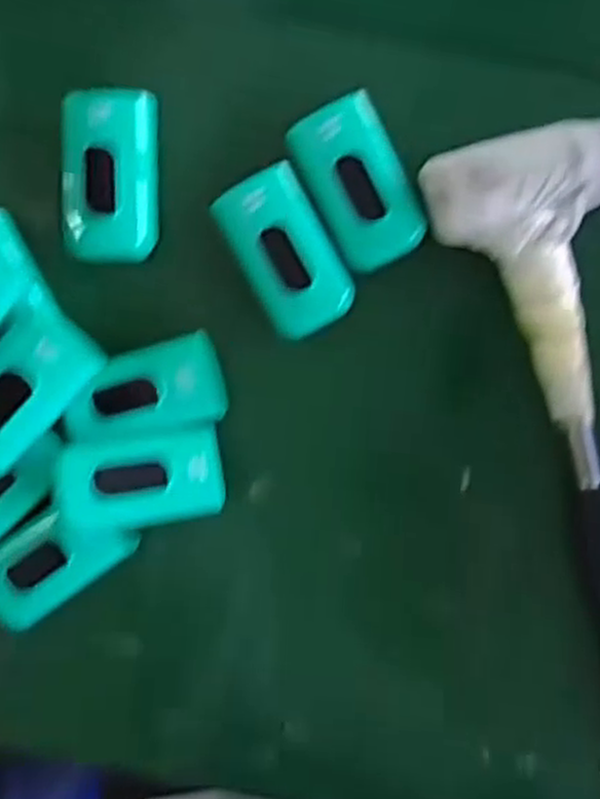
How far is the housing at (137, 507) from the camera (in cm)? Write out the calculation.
Edges: (54, 493), (222, 470)
Actual span ≈ 7.1 cm
Span in pixels = √((222 − 54)² + (493 − 470)²) = 170 px
Focal length ≈ 810 px
Depth = focal length × actual span / span in pixels = 810 × 7.1 / 170 = 33.8 cm
